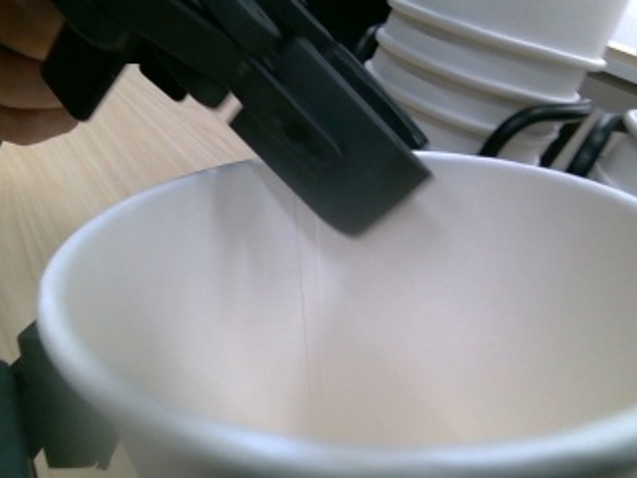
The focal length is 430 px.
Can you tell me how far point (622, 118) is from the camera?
0.145 meters

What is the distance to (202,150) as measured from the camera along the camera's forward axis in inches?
13.10

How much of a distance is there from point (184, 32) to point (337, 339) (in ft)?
0.230

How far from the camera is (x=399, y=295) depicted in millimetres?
98

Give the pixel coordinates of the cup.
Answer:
[383,329]

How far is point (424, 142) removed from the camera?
13.0 cm

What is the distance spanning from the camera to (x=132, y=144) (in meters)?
0.313

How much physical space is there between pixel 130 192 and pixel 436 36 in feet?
0.651

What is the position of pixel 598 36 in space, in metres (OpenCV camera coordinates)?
(0.096, -0.070, 0.151)

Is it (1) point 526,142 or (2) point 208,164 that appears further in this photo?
(2) point 208,164

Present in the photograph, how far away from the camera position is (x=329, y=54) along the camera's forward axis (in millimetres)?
128

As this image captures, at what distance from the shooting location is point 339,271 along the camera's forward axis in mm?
98

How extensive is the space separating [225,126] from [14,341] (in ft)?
0.840

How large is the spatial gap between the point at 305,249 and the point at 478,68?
9.6 centimetres

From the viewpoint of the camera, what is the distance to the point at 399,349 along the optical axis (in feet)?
0.328

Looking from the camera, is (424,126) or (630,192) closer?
(630,192)

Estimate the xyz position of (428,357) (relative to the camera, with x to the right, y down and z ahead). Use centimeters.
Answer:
(2.5, 2.7, 9.8)

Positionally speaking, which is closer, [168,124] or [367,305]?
[367,305]
